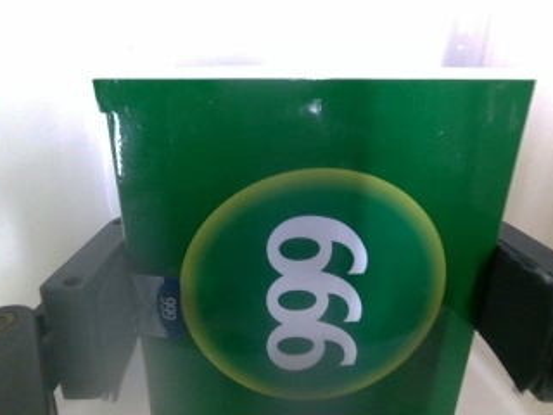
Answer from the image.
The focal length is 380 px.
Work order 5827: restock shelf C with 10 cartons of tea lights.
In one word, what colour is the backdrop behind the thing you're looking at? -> White
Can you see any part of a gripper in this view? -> Yes, at both sides.
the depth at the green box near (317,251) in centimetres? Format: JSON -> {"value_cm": 7.3}
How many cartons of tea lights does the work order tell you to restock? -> 10 cartons
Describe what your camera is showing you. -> A glossy green box with a yellow-edged circle and sideways white digits sits between dark gripper fingers against a pale background.
